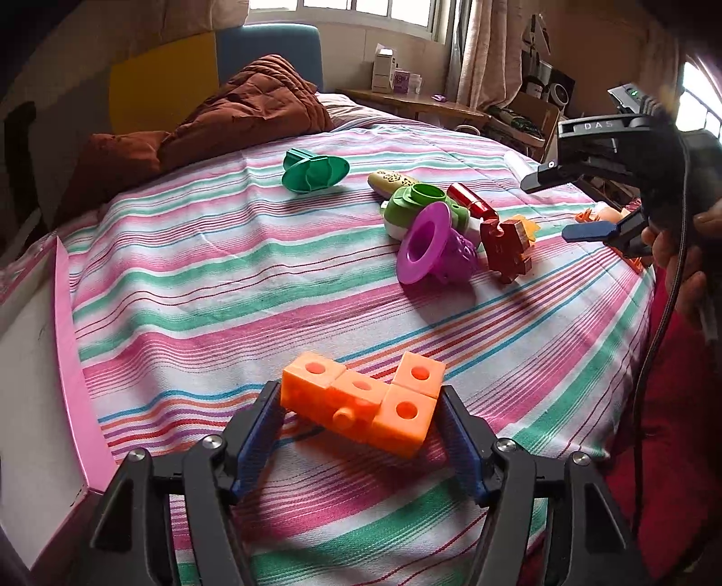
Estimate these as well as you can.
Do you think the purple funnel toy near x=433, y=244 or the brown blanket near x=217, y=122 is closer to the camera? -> The purple funnel toy sits closer.
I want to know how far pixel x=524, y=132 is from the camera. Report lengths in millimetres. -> Around 1163 millimetres.
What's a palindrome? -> It's a word or phrase that reads the same forwards and backwards, like "level".
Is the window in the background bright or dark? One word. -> Bright
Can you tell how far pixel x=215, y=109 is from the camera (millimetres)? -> The depth is 310 millimetres.
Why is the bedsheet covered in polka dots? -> It isn't, it's striped.
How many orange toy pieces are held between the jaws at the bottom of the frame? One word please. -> One
